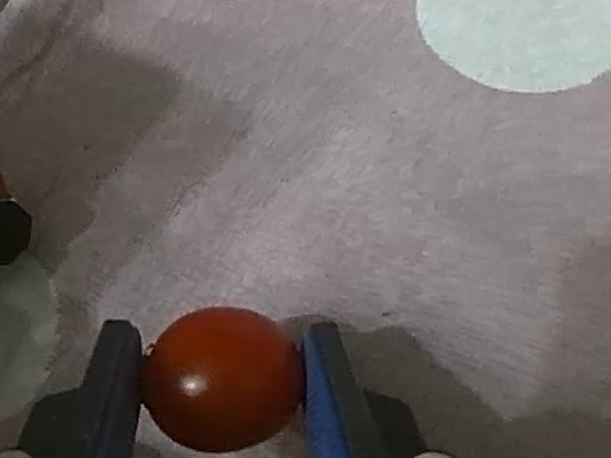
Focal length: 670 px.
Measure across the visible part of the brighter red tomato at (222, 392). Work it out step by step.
Real size ≈ 2.6 cm
Opposite edges: (222, 307), (222, 452)
Size in pixels = 452 - 307 = 145 px
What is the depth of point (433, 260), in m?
0.15
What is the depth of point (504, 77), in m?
0.17
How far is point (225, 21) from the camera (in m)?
0.21
